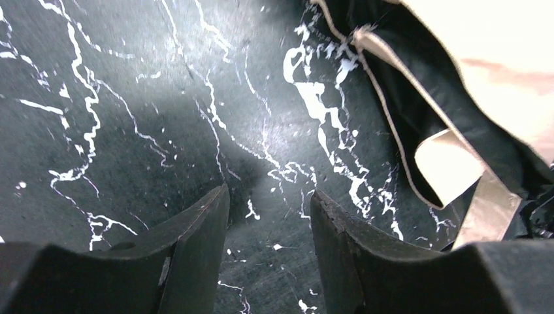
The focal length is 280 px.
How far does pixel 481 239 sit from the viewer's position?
0.842 feet

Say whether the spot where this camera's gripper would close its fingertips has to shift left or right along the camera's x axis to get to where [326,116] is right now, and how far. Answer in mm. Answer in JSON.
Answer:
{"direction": "right", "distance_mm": 40}

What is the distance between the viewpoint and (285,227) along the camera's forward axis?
0.654ft

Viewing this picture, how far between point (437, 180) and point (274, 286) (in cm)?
13.9

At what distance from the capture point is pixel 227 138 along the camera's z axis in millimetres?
173

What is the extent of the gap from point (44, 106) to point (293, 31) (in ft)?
0.465

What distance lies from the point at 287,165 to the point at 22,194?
14.7cm

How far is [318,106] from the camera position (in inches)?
7.47

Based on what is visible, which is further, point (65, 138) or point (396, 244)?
point (65, 138)

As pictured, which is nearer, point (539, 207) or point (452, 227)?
point (452, 227)

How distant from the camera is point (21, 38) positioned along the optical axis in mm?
131

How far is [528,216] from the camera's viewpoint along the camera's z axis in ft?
0.955

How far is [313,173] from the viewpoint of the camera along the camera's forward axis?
19.9 cm

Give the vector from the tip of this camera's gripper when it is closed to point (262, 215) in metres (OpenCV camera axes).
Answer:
(-0.004, 0.020, 0.042)

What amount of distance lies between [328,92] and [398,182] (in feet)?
0.318

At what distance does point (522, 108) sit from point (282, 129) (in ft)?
0.460

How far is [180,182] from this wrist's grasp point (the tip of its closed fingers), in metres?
0.056

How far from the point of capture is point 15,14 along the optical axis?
5.08 inches

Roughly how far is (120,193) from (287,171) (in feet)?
0.334

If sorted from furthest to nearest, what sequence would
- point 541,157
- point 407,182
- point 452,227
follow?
1. point 452,227
2. point 407,182
3. point 541,157

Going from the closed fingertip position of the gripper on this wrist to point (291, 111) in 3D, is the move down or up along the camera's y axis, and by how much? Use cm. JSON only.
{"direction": "up", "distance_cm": 4.9}

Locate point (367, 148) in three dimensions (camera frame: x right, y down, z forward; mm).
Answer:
(71, -8, 210)

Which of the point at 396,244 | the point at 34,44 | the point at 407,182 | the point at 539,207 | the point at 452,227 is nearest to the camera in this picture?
the point at 396,244

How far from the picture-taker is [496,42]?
5.25 inches

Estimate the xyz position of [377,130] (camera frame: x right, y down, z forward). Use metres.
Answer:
(0.079, -0.022, 0.210)

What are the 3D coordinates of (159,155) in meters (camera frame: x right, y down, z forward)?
(-0.065, -0.003, 0.162)
